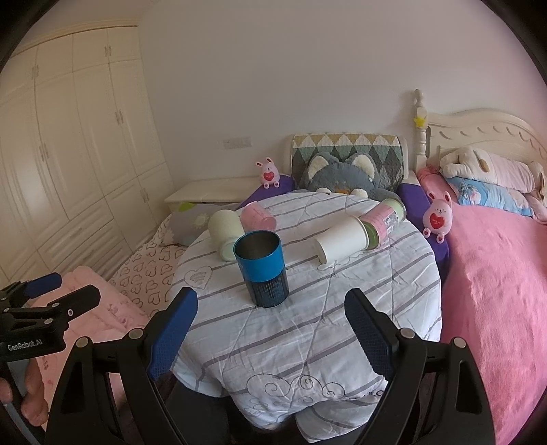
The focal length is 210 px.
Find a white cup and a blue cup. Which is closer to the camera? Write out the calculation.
White cup: pixel (344, 238), depth ≈ 35.3 cm
Blue cup: pixel (257, 260), depth ≈ 26.7 cm
Comparison: 26.7 < 35.3
Answer: blue cup
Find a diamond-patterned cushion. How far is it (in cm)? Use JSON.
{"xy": [384, 149], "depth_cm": 96.2}
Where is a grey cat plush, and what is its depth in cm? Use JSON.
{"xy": [356, 176], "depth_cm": 95.9}
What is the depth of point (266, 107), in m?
1.27
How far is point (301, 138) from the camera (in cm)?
119.0
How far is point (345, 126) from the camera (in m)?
1.13
